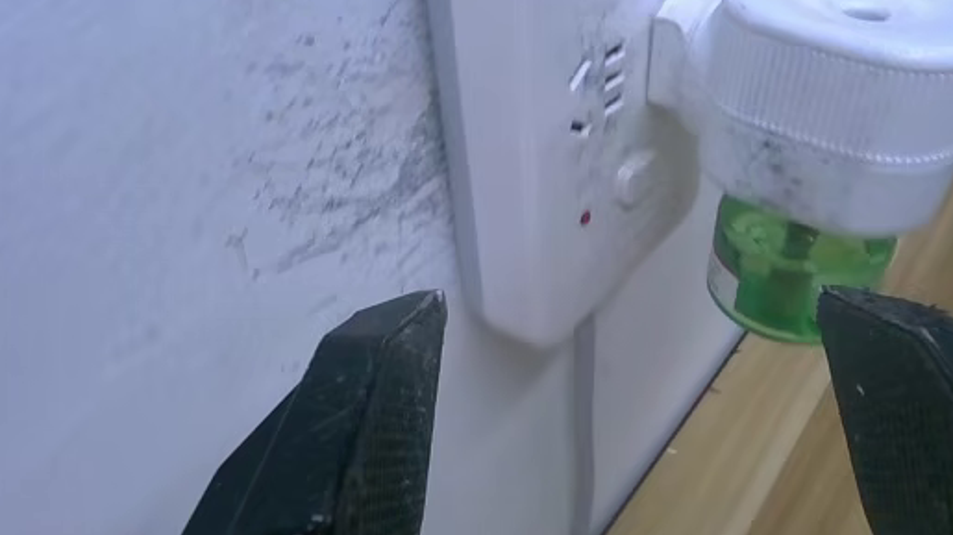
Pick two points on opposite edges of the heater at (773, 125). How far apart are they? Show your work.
Real size ~ 6.7 cm
Endpoints: (649, 82), (949, 187)
Apparent size = sqrt((949 - 649)**2 + (187 - 82)**2) = 318 px
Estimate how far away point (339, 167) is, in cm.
13.5
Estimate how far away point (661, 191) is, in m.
0.194
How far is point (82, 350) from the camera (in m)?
0.109
